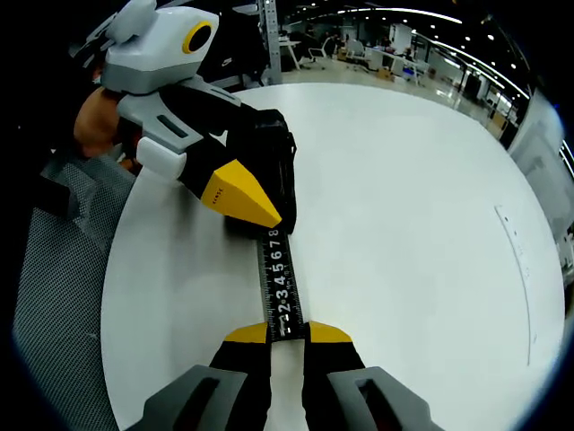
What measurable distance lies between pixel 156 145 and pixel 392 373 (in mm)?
219

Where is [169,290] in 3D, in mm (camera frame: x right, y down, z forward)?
(-104, 54, 136)

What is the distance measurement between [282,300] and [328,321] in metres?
0.040

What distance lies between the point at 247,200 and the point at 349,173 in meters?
0.121

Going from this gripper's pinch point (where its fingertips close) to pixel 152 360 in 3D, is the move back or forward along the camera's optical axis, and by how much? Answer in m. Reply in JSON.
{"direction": "back", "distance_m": 0.022}

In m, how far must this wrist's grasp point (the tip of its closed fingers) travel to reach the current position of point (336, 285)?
0.038

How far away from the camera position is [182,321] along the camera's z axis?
0.124 meters

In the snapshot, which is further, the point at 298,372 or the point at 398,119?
the point at 398,119

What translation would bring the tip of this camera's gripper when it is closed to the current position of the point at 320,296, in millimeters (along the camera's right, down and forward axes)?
(19, -12, 6)

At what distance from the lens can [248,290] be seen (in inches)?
5.36

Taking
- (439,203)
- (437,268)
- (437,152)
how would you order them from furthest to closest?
(437,152)
(439,203)
(437,268)

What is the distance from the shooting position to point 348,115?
0.249 meters

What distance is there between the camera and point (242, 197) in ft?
0.369

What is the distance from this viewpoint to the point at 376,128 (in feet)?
0.755

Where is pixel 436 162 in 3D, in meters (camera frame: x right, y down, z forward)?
(0.208, -0.094, 0.196)

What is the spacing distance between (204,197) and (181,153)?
32mm

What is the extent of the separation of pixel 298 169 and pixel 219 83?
98.8 cm

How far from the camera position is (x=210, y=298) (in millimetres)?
133

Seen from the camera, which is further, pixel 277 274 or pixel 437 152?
pixel 437 152

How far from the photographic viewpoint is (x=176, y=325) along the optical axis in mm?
122

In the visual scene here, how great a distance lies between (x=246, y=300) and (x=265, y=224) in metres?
0.058

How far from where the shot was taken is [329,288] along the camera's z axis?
134 millimetres

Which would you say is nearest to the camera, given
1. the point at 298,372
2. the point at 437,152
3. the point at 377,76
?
the point at 298,372

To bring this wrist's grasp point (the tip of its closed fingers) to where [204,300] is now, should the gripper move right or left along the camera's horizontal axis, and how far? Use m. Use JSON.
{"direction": "left", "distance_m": 0.071}

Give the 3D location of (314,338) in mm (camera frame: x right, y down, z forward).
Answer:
(13, 56, 84)

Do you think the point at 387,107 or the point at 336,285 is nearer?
the point at 336,285

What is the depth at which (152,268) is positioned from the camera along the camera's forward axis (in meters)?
0.146
